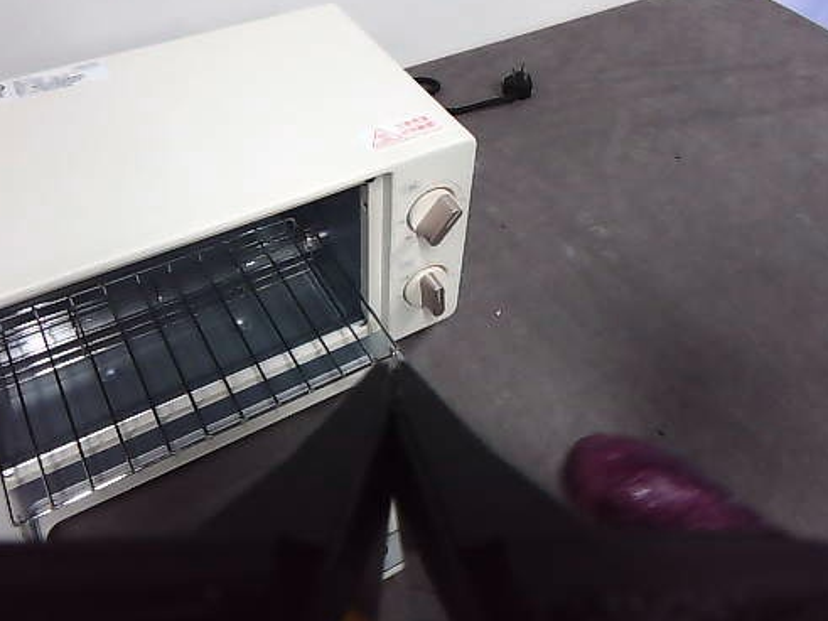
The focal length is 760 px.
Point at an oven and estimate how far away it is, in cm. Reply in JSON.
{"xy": [120, 259], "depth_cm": 40.6}
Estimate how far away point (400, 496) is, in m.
0.115
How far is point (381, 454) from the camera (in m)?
0.107
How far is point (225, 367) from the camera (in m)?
0.567
